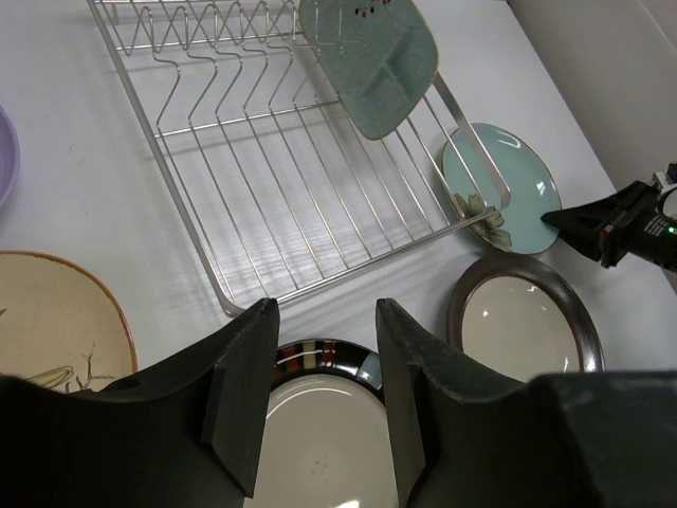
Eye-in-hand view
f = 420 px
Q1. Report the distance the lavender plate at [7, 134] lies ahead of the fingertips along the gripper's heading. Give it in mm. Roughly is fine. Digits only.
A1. 230

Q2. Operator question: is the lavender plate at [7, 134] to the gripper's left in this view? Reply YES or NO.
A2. YES

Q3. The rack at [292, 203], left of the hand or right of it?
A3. left

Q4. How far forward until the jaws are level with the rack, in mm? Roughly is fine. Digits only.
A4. 250

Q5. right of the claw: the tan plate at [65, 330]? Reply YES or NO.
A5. NO

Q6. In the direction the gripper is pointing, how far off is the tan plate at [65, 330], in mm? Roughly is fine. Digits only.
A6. 82

